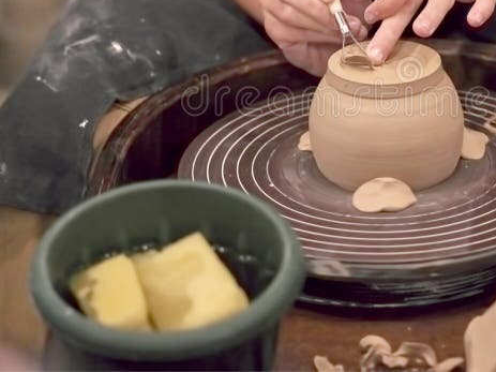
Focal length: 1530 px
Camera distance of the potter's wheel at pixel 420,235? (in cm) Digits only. 106.0
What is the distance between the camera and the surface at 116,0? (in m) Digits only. 1.324
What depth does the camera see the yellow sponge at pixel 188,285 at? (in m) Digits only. 0.857
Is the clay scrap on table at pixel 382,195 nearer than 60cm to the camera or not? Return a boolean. false
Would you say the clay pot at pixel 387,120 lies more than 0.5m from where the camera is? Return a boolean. true
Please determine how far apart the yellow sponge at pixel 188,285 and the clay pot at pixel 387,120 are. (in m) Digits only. 0.288
